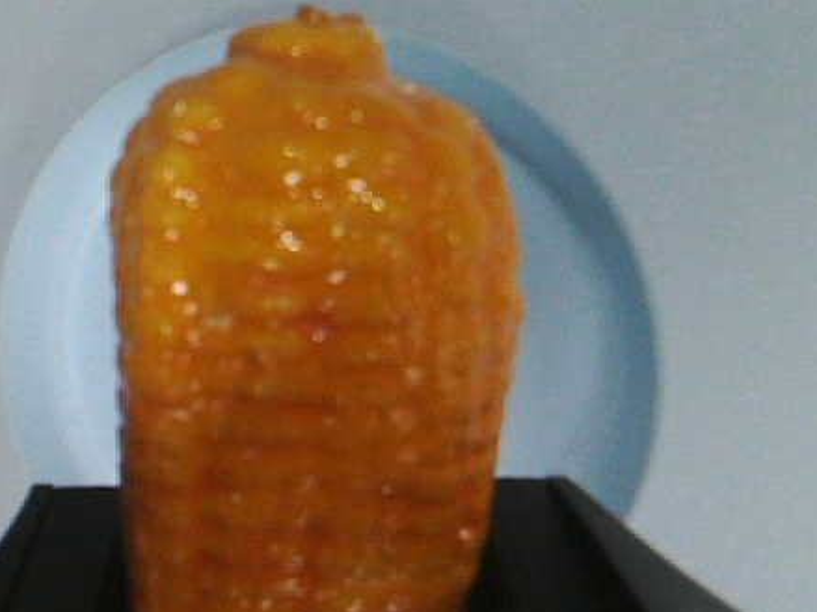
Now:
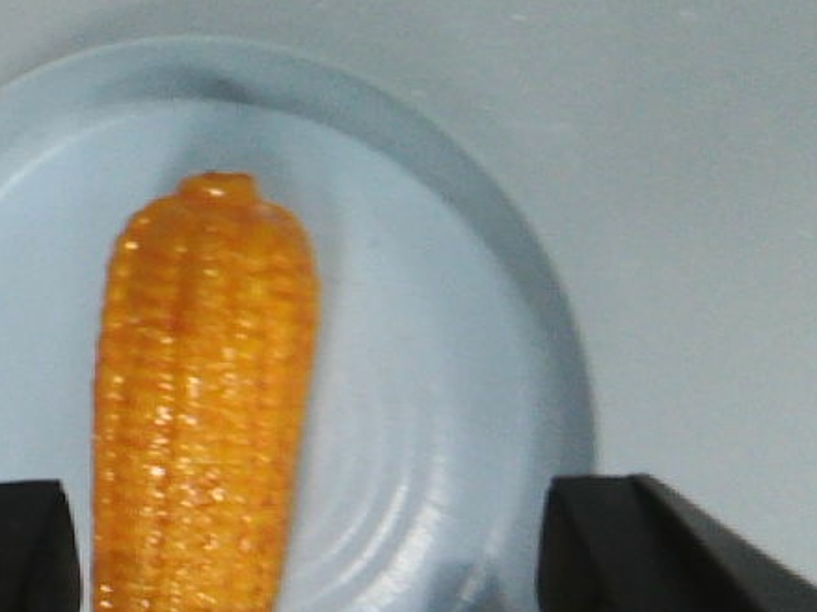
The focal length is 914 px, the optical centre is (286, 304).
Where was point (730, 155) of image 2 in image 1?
[763, 117]
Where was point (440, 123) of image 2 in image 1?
[522, 90]
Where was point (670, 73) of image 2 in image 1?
[714, 50]
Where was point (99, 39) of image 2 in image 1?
[239, 23]
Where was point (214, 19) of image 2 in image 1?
[337, 6]
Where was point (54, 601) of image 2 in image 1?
on the gripper
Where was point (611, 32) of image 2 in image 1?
[665, 17]
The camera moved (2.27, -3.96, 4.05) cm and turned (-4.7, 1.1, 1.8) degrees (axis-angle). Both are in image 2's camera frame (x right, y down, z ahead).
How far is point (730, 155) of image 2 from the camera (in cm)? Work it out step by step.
In image 1: (763, 117)
Lens distortion: small
With the camera's turn undone = (763, 117) rotated by (4.7, -1.1, -1.8) degrees = (743, 25)
Disparity in y = 25 − 155 = -130 px
Pixels from centre = 25 − 304 = -279 px
Depth = (focal length × move down − pixels from centre × move ahead) ÷ disparity = (914 × (-3.96) − (-279) × 4.05) ÷ (-130) = (-3619.44 − (-1129.95)) ÷ (-130) = -2489.49 ÷ (-130) = 19.1 cm
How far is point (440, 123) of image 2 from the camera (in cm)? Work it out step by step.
In image 1: (522, 90)
Lens distortion: small
With the camera's turn undone = (522, 90) rotated by (4.7, -1.1, -1.8) degrees = (500, 3)
Disparity in y = 3 − 123 = -120 px
Pixels from centre = 3 − 304 = -301 px
Depth = (focal length × move down − pixels from centre × move ahead) ÷ disparity = (914 × (-3.96) − (-301) × 4.05) ÷ (-120) = (-3619.44 − (-1219.05)) ÷ (-120) = -2400.39 ÷ (-120) = 20.0 cm
